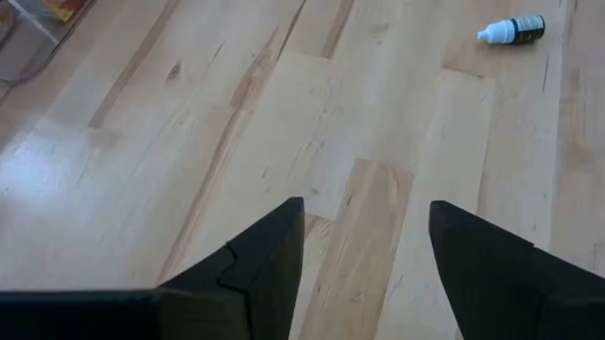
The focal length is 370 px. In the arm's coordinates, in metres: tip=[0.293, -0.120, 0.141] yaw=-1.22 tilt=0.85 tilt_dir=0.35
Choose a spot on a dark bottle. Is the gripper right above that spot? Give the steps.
Dark bottle: pixel (512, 30)
Where the gripper would land: (350, 286)
Error right in the picture ≈ 0.127 m
Error up in the picture ≈ 0.181 m
Picture right, in the arm's axes = (cos(yaw), sin(yaw)) = (cos(-1.22), sin(-1.22)) = (0.344, -0.939)
Picture up, in the arm's axes = (-sin(yaw), cos(yaw)) = (0.939, 0.344)
Move = error right × picture right + error up × picture up = 0.127 × (0.344, -0.939) + 0.181 × (0.939, 0.344) = (0.214, -0.057) m
Target = tip + move = (0.293, -0.120) + (0.214, -0.057) = (0.507, -0.177) m
Length of the move = √(0.214² + (-0.057)²) = 0.221 m
Lined up (within 0.02 m)? 0.221 ≥ 0.02, so no
